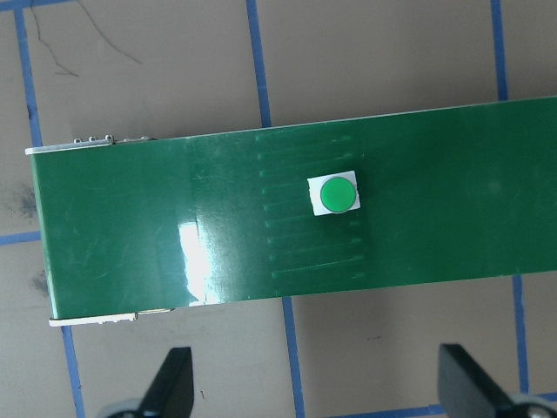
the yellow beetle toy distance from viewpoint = Not in view.
depth at the button = 32.8 cm.
pixel 178,250 or pixel 223,67 farther away = Pixel 223,67.
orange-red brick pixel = Not in the image.
